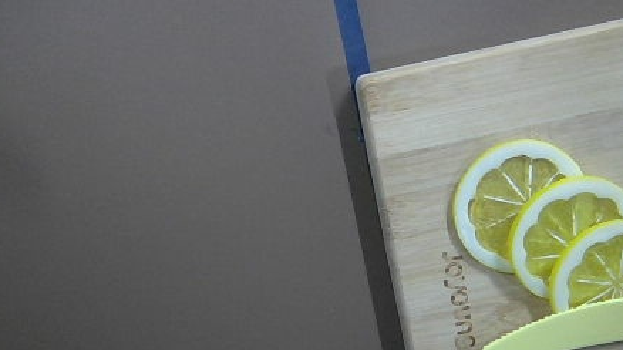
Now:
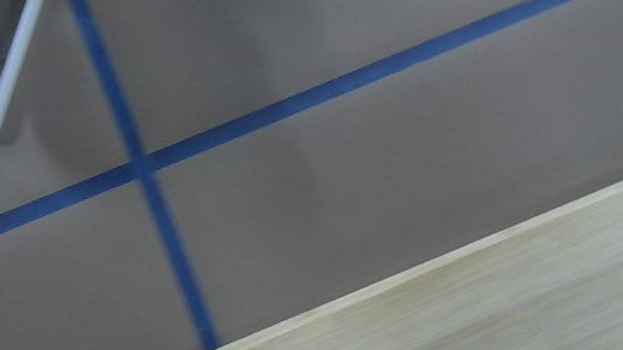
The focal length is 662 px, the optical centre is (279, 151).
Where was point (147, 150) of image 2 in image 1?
out of view
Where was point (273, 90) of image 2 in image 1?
out of view
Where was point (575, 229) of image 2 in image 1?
out of view
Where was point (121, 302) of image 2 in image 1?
out of view
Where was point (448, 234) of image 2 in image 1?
out of view
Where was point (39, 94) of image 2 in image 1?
out of view
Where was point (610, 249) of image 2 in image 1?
out of view
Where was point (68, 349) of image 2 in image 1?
[195, 44]
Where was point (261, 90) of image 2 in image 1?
out of view
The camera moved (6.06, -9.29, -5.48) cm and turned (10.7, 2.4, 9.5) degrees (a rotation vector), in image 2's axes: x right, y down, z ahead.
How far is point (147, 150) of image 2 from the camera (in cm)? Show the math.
Match in image 1: out of view, so can't triangulate
Estimated depth ≈ 37.3 cm
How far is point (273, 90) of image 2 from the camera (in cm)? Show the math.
Match in image 1: out of view, so can't triangulate
Estimated depth ≈ 37.7 cm
